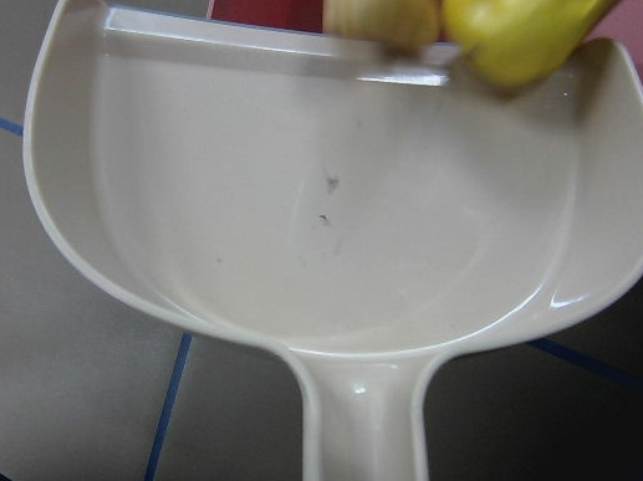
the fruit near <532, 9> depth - 8.8in
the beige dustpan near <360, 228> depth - 9.4in
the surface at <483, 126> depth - 10.1in
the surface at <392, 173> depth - 9.8in
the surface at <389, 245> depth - 9.4in
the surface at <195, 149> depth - 9.7in
